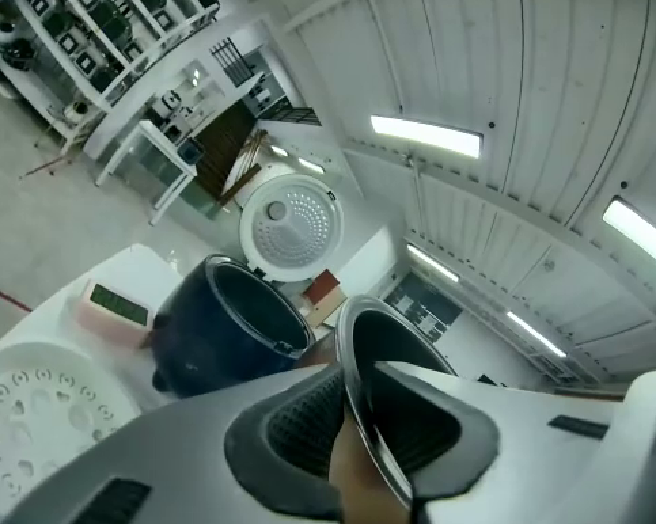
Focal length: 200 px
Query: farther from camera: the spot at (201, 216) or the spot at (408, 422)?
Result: the spot at (201, 216)
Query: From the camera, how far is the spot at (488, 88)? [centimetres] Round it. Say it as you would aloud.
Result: ninety-nine centimetres
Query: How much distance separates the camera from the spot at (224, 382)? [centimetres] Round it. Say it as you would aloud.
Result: twenty-five centimetres
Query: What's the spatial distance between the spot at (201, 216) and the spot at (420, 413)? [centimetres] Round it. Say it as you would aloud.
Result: three hundred sixty-six centimetres
